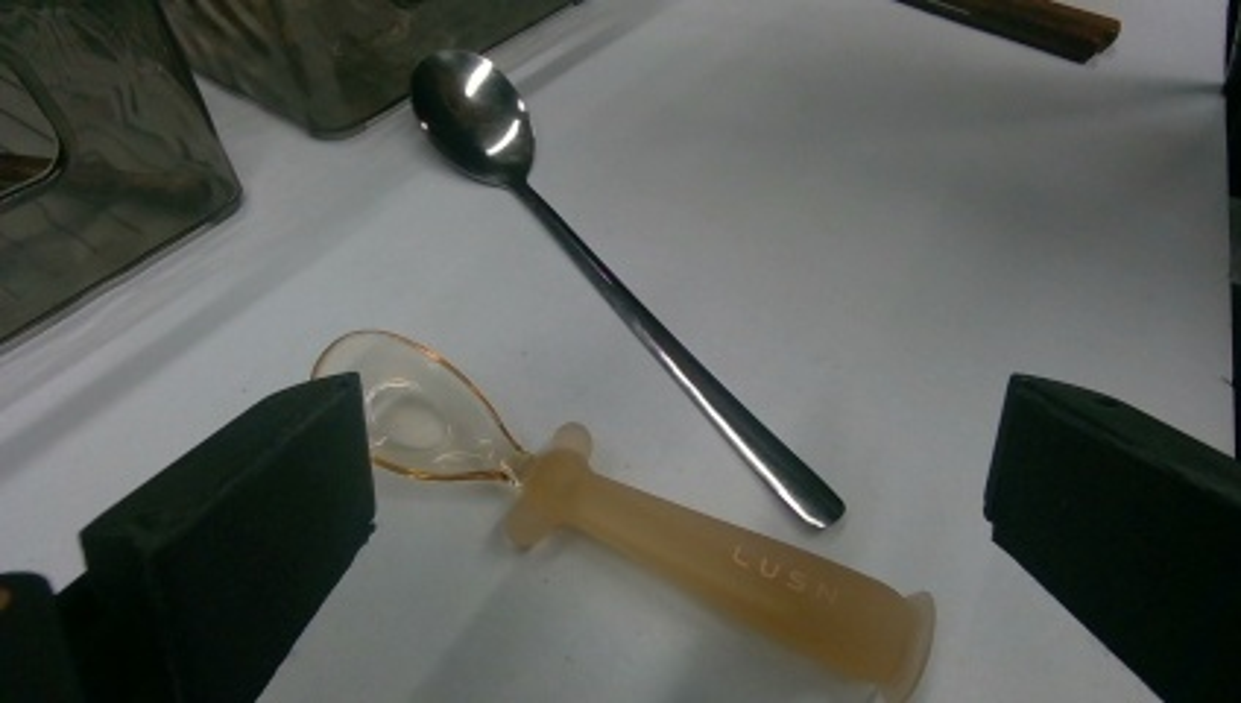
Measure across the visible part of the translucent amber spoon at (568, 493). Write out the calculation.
Actual size ≈ 14.2 cm
Endpoints: (314, 368), (923, 669)
Size in pixels = √((923 − 314)² + (669 − 368)²) = 679 px
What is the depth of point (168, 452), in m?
0.134
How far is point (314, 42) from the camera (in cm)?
18.0
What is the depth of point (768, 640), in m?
0.122
